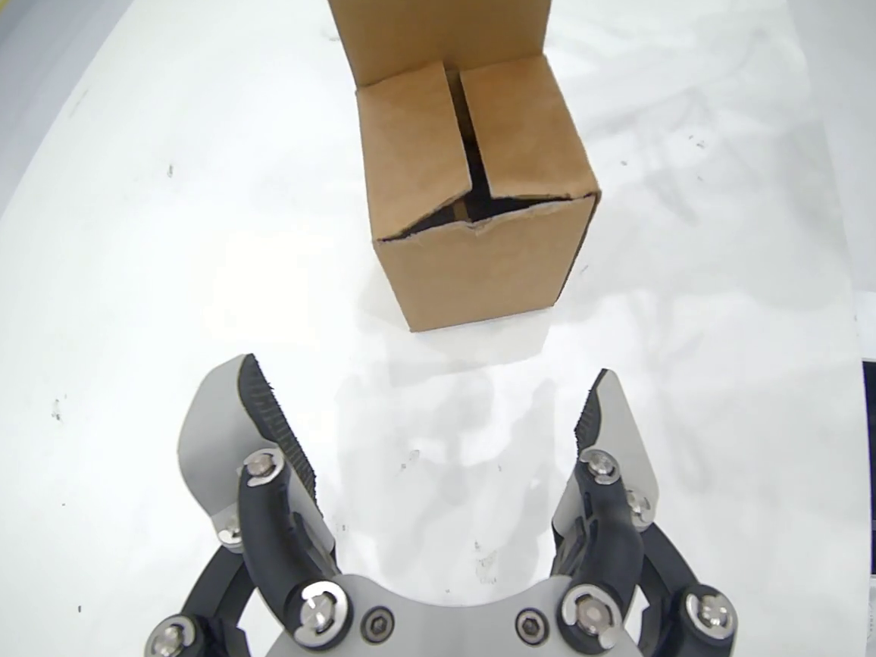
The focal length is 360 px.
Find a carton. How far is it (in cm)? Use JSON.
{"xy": [478, 89], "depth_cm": 14.1}
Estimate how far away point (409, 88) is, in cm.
13.9
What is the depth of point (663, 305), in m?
0.201
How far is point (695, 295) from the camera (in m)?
0.201
